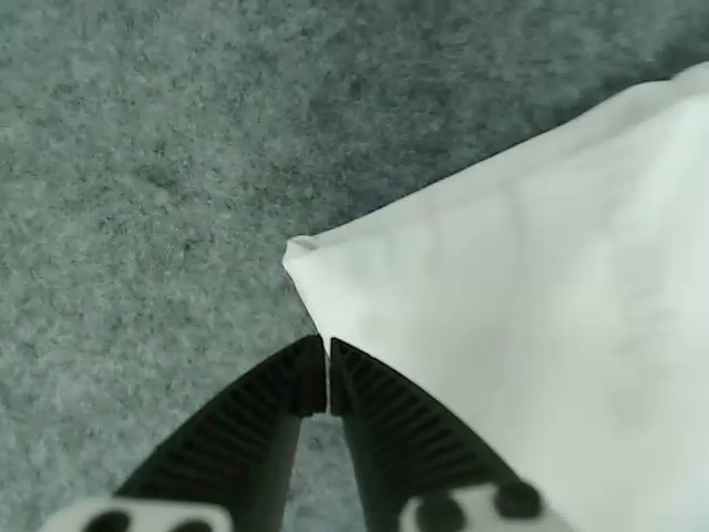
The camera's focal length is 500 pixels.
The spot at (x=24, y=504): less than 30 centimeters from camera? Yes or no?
yes
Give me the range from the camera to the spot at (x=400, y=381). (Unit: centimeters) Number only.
11.1
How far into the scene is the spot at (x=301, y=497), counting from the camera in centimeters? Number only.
18.5
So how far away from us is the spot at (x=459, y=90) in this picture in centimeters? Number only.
16.6
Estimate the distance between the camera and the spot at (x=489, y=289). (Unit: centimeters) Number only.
17.3
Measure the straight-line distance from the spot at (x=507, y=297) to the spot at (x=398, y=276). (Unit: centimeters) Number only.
3.9
